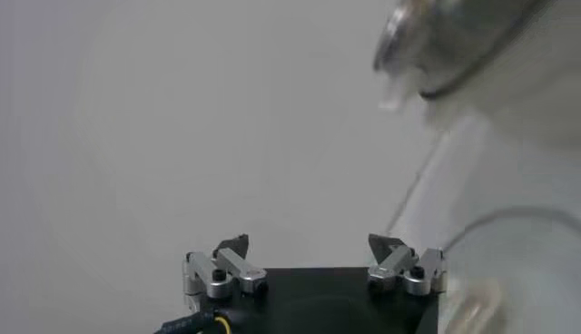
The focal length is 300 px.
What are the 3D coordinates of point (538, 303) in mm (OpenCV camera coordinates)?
(230, 125, 277)

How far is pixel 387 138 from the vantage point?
63.4 centimetres

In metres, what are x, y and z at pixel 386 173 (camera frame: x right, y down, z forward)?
(0.200, 0.008, 0.644)

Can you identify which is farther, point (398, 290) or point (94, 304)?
point (94, 304)

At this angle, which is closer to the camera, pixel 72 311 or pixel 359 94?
pixel 359 94

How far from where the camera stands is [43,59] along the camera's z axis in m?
0.619

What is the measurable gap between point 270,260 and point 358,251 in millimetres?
199

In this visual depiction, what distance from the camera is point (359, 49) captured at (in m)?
0.611

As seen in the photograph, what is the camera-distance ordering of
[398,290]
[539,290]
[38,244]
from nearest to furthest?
[398,290] < [539,290] < [38,244]

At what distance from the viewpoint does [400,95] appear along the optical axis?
0.310 metres

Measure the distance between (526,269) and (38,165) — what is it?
889 millimetres

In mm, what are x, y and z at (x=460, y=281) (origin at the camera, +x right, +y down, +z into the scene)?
(215, 144, 380)

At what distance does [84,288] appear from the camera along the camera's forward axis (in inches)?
27.96

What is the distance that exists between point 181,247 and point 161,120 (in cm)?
29.2

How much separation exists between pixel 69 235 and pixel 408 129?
80.5cm

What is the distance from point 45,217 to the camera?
2.229 ft

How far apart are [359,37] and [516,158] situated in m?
0.373

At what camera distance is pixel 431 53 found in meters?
0.268

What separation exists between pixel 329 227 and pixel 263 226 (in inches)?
5.79

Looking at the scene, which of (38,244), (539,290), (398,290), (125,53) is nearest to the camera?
(398,290)

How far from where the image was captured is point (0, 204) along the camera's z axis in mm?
670

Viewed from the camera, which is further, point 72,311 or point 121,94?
point 72,311

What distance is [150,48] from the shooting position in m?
0.620
